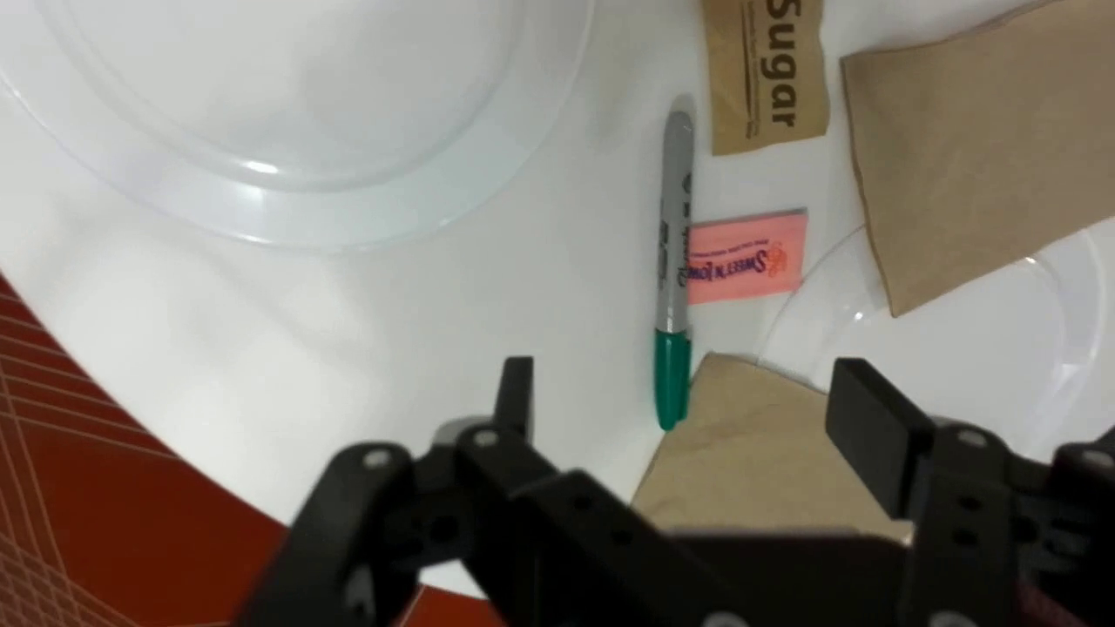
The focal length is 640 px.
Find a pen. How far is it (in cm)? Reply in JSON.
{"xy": [672, 327], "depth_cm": 26.6}
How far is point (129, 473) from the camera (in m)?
0.490
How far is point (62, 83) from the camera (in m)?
0.188
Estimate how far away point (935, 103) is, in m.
0.251
